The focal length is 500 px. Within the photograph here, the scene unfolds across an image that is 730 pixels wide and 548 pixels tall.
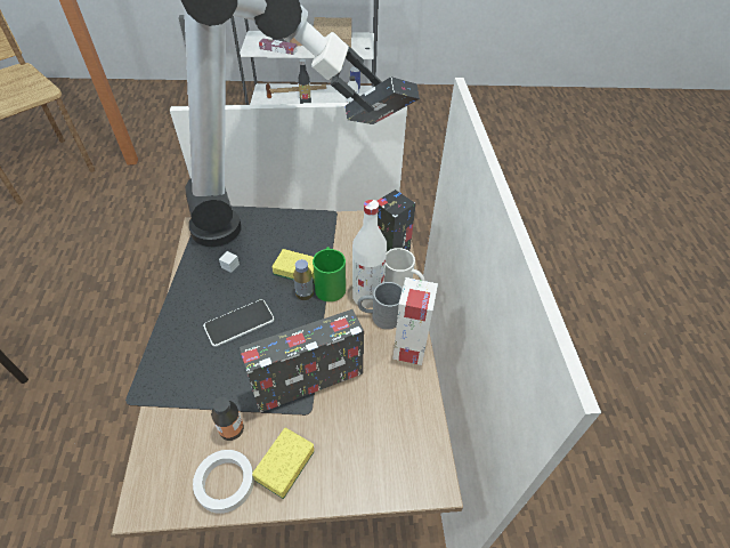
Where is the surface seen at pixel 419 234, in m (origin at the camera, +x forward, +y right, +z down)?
(2.447, 0.264, -0.192)

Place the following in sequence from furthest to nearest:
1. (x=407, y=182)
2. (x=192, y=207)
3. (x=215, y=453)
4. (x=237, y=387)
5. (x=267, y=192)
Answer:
(x=407, y=182) > (x=267, y=192) > (x=192, y=207) > (x=237, y=387) > (x=215, y=453)

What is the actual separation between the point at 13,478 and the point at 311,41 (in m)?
1.672

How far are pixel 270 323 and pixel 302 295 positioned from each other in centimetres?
10.3

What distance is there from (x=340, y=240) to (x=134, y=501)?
0.775 metres

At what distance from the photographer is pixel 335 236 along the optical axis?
1.394 m

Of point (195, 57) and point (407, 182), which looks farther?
point (407, 182)

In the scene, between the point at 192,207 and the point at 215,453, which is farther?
the point at 192,207

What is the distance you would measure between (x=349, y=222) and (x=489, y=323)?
0.573 m

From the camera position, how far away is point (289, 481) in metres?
0.925

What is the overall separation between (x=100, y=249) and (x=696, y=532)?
2.575 metres

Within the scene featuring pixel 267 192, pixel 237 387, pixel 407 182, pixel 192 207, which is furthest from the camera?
pixel 407 182

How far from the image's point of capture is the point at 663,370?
1.973 meters

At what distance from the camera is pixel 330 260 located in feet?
4.061

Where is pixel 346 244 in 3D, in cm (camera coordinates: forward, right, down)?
(137.4, -5.1, -7.9)

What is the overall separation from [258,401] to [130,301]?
139.0 centimetres

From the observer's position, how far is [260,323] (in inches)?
46.61

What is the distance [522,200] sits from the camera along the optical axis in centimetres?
262.9

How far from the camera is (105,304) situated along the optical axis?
2.137 m

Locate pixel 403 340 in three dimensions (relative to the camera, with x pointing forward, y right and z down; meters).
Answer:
(1.075, 0.082, 0.143)

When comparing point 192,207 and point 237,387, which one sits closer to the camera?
point 237,387

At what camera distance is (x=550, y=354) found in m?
0.730

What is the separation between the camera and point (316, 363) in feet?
3.274
